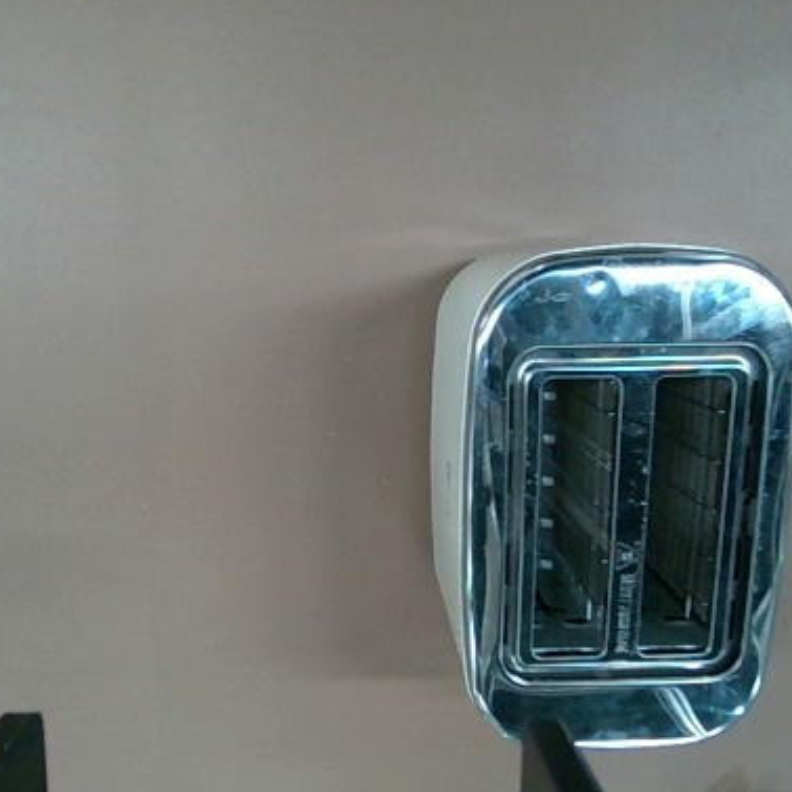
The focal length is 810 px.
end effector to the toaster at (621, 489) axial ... 8 in
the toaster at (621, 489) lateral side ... right
